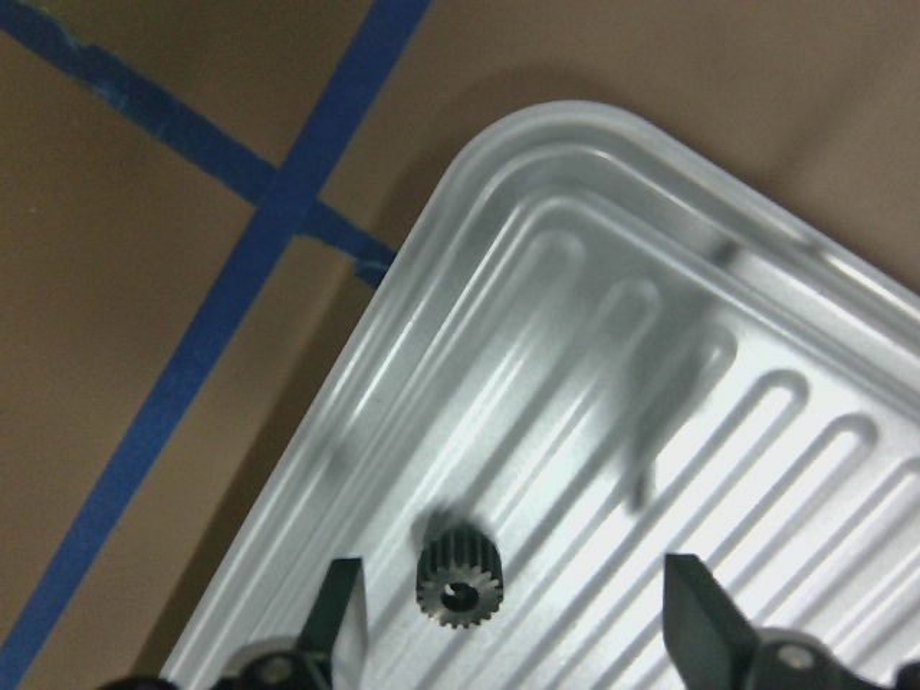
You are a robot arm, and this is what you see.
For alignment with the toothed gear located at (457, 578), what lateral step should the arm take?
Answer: Left by 0.5 in
